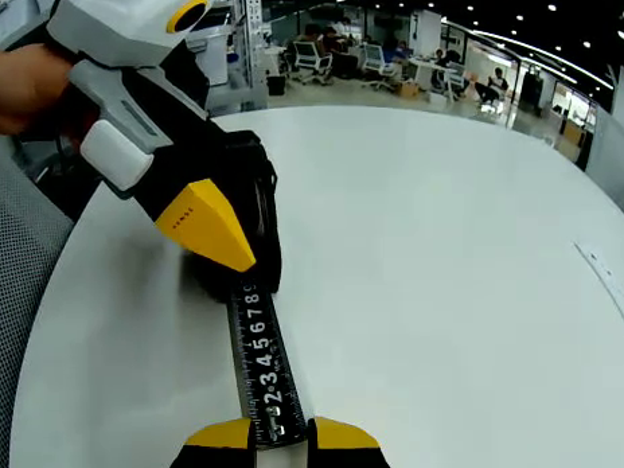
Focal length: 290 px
From where the camera is, is the spot at pixel 96,444 the more distant one compared to the spot at pixel 357,102? (Y/N)
Answer: N.
Depth estimate for the narrow black tape-measure blade at pixel 264,366, please. Measure in millimeters. Roughly is fine.
Answer: 118 mm.
Estimate the true distance between the narrow black tape-measure blade at pixel 264,366 and the spot at pixel 170,451. Measure in millimeters. Roughly is fine.
Answer: 68 mm.
The spot at pixel 131,123 and the spot at pixel 482,127: which of them is farther from the lens?
Answer: The spot at pixel 482,127.
I'm wondering how far the spot at pixel 96,444 is from the spot at pixel 131,123. Measure in millimeters. Roughly is fine.
Answer: 168 mm.
How far is the spot at pixel 170,451 from where the picture was taken (millimeters)? Roughly is fine.
Answer: 96 mm.
Range to the spot at pixel 496,445 (millimeters)? Roughly is fine.
Answer: 100 mm.
